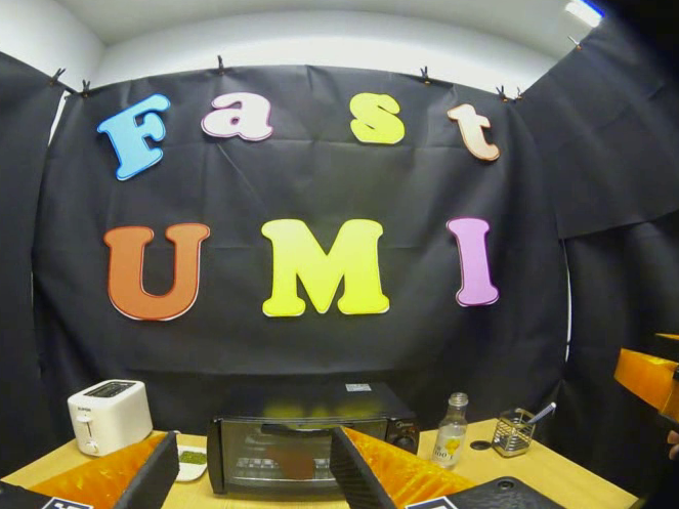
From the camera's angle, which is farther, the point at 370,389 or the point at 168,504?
the point at 370,389

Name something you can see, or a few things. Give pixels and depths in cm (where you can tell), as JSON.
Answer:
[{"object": "utensil", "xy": [543, 413]}, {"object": "electric oven", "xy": [310, 438], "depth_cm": 40.8}]

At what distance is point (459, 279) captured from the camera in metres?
0.873

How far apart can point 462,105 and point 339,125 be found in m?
0.476

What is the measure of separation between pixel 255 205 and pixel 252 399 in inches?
22.36

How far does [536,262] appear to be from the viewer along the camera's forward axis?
0.900m

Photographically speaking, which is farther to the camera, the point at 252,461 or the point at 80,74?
the point at 80,74

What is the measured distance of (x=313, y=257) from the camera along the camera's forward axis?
834mm

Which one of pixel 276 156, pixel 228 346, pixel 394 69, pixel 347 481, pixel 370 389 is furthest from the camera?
pixel 394 69

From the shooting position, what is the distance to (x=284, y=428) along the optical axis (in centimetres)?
39.6

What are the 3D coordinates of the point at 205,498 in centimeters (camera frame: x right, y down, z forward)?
(-19.4, 45.6, 36.2)

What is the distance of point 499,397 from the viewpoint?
82.0cm

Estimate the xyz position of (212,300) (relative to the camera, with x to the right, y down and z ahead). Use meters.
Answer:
(-0.311, 0.127, 0.754)

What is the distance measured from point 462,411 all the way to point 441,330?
1.122 feet

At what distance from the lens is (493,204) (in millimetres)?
933

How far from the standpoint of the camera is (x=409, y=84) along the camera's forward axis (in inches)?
40.39

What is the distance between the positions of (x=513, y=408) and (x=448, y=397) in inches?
10.68

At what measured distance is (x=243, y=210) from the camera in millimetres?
838
